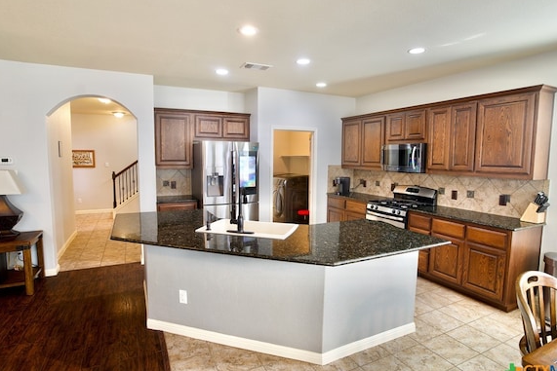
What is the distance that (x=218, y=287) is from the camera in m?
2.51

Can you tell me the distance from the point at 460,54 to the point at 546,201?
1722 mm

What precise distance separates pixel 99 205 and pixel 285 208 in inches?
196

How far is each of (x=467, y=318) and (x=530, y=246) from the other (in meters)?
1.01

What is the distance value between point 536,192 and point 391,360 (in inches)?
95.9

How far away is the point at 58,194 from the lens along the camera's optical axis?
453 cm

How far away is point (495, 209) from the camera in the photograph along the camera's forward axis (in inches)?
146

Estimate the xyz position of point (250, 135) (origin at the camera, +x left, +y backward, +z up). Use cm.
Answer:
(46, -514, 82)

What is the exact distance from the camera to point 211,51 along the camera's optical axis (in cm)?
319

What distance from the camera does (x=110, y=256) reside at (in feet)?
15.5

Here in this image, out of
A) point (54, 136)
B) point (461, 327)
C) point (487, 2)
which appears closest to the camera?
point (487, 2)

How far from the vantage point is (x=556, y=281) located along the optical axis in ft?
5.78

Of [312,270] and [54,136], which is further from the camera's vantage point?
[54,136]

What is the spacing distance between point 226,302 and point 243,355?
0.41 meters

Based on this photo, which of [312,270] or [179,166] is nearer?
[312,270]

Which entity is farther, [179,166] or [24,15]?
[179,166]

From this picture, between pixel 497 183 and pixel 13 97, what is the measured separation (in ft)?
18.5

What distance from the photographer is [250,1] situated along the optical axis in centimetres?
216

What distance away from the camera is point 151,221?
3016mm

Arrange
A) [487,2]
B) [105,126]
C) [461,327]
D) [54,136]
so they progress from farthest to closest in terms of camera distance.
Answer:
[105,126] > [54,136] > [461,327] > [487,2]

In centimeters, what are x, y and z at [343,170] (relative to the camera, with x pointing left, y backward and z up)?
(-120, -577, 27)

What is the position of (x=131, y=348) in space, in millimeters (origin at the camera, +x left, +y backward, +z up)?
(1170, -2497, -1294)

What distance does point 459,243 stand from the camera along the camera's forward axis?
348 centimetres
